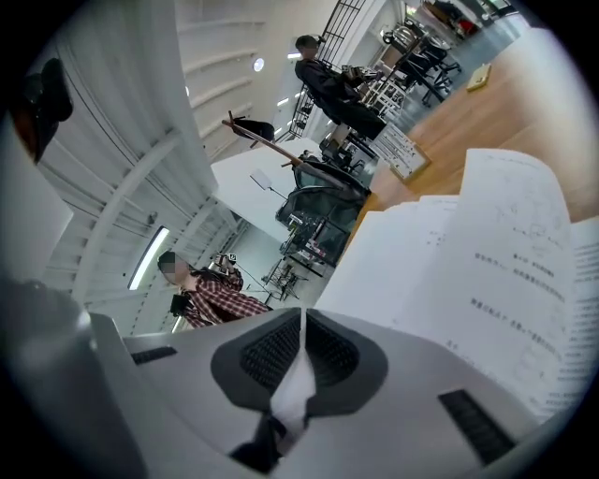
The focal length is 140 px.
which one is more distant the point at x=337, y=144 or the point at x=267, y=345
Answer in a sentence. Between the point at x=337, y=144 and the point at x=267, y=345, the more distant from the lens is the point at x=337, y=144.
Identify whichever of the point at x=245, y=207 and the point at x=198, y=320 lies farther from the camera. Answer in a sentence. Of the point at x=245, y=207 and the point at x=198, y=320, the one with the larger depth is the point at x=245, y=207.
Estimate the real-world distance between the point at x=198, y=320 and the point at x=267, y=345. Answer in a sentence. From the point at x=198, y=320 to the point at x=267, y=345 it is 1.04 metres.
